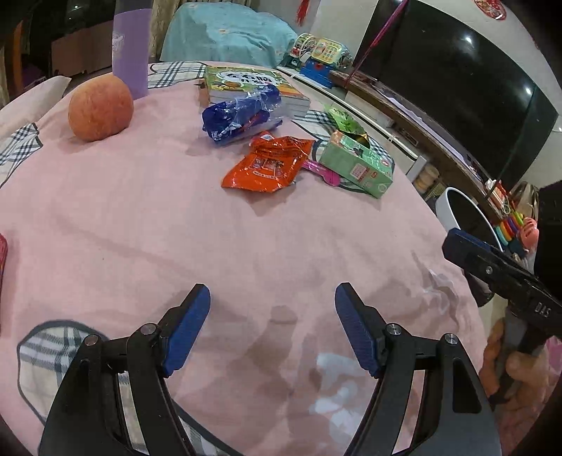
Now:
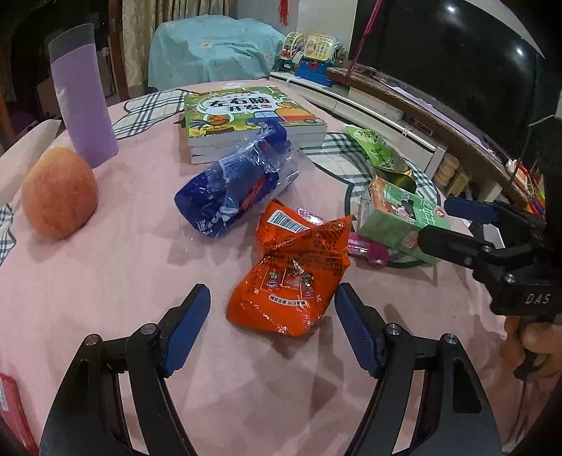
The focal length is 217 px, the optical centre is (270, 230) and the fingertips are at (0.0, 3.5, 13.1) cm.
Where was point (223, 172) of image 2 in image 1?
[236, 104]
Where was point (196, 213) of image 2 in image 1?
[213, 125]
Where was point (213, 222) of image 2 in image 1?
[222, 133]
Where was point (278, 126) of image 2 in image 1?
[274, 88]
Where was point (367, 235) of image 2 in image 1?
[324, 163]
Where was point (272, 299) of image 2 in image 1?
[255, 173]
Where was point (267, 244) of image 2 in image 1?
[257, 144]
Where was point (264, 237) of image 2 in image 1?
[256, 142]
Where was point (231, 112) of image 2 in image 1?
[242, 82]
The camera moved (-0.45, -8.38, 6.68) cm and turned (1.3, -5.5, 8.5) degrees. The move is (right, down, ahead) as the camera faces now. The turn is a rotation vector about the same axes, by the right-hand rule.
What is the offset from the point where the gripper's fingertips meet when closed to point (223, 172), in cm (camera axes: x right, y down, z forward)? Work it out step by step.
Same point in image 1: (236, 104)
Lens distortion: too large to triangulate
Depth ≈ 13.4 cm
Right of the camera ≈ -3.0 cm
Down from the camera ≈ -3.7 cm
From the fingertips = (right, down, depth) - fingertips = (-3.0, -3.7, 13.4) - (0.0, 3.5, 13.1) = (-3.0, -7.2, 0.3) cm
Between the fingers? no
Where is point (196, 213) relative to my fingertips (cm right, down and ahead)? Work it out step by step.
Same point in image 1: (213, 125)
Lens distortion: too large to triangulate
Depth ≈ 13.7 cm
Right of the camera ≈ -4.9 cm
Down from the camera ≈ -1.1 cm
From the fingertips = (right, down, depth) - fingertips = (-4.9, -1.1, 13.7) - (0.0, 3.5, 13.1) = (-4.9, -4.6, 0.6) cm
Between the fingers? no
